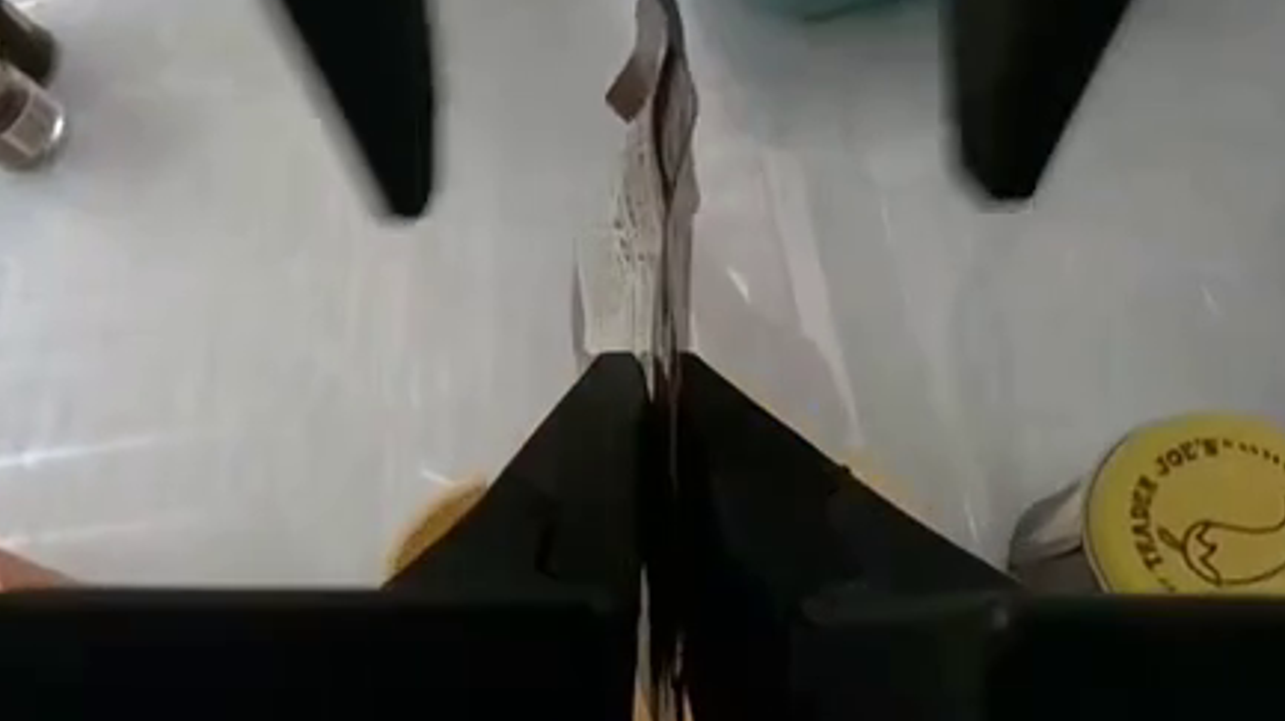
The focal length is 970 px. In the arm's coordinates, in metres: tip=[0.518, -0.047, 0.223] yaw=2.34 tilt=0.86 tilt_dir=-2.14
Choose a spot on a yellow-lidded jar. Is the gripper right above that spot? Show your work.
Yellow-lidded jar: pixel (1215, 511)
Going straight down, the gripper lands at: (778, 614)
Offset right in the image ≈ 0.095 m
Offset up in the image ≈ 0.006 m
Image right, in the arm's axes = (cos(yaw), sin(yaw)) = (cos(2.34), sin(2.34)) = (-0.696, 0.718)
Image up, in the arm's axes = (-sin(yaw), cos(yaw)) = (-0.718, -0.696)
Move = offset right × image right + offset up × image up = 0.095 × (-0.696, 0.718) + 0.006 × (-0.718, -0.696) = (-0.070, 0.064) m
New position = tip + move = (0.518, -0.047) + (-0.070, 0.064) = (0.448, 0.017) m
Length of the move = √((-0.070)² + 0.064²) = 0.095 m
Lined up (within 0.02 m)? 0.095 ≥ 0.02, so no
